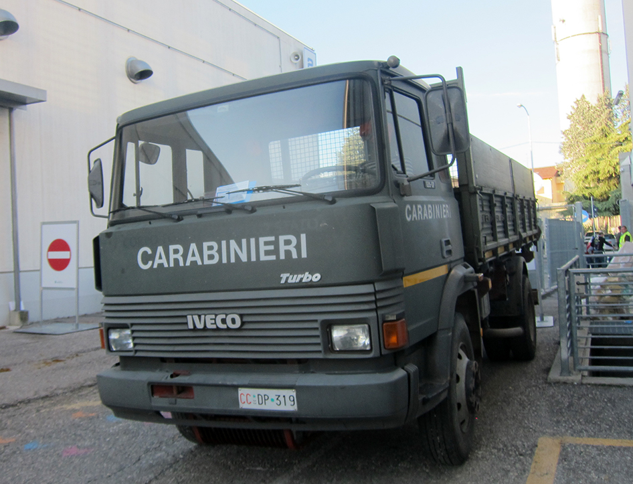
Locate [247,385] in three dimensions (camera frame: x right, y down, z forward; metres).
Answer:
(-0.38, 0.81, 3.34)

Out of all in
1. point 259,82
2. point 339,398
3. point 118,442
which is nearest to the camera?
point 339,398

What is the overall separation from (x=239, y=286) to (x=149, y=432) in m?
2.25

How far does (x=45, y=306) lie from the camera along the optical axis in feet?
39.4

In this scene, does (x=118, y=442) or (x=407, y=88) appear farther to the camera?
(x=118, y=442)

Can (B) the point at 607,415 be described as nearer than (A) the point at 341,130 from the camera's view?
No

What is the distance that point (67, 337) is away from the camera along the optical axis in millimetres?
10138

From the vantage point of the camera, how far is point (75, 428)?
5.28 metres

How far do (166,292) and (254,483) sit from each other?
53.5 inches

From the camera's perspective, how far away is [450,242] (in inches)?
169

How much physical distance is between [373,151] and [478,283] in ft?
6.05

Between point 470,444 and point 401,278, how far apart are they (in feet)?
4.89

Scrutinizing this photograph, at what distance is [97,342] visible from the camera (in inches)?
374

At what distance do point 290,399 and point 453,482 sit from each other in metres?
1.27

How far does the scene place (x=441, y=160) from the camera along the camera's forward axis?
4606 millimetres

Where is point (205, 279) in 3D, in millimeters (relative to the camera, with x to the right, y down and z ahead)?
(-667, 224, 3562)

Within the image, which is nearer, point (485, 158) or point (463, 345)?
point (463, 345)

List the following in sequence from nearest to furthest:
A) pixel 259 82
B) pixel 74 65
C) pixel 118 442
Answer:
pixel 259 82 < pixel 118 442 < pixel 74 65

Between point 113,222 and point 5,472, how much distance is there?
200 centimetres

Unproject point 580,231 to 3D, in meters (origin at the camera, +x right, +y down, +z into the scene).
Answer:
(6.21, -0.24, 14.08)

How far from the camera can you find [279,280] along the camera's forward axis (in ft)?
11.0

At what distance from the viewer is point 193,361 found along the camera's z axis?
3684 mm

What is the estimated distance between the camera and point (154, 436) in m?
4.89
